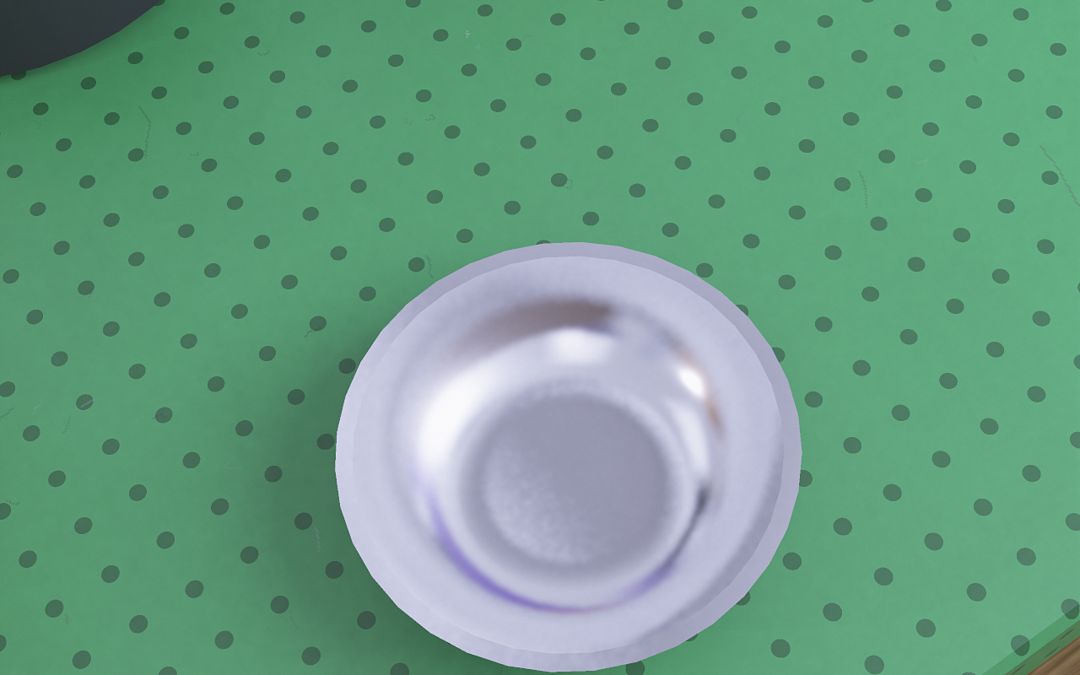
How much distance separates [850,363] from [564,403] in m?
0.055

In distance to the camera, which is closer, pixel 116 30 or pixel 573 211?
pixel 573 211

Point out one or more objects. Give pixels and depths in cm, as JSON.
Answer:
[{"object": "bowl", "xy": [568, 456], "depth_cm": 28.8}]

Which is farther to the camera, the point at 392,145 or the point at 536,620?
the point at 392,145

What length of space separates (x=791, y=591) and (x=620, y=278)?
0.064m

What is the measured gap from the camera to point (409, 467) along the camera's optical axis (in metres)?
0.283

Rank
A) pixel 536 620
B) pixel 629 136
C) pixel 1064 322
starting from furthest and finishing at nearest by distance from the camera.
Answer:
pixel 629 136, pixel 1064 322, pixel 536 620

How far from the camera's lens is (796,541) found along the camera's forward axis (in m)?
0.282

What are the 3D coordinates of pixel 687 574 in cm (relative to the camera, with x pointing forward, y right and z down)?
(27.2, 2.6, 4.1)

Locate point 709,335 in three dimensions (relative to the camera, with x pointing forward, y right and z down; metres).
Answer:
(0.284, 0.031, 0.000)

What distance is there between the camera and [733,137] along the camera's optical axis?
0.323m

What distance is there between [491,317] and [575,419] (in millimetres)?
25

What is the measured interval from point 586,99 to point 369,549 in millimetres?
115

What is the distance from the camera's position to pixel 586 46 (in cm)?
33.6

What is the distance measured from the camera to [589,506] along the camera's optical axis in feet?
0.928

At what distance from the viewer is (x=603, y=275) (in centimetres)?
28.8

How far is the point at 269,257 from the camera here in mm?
316

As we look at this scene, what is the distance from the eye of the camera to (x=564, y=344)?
295mm
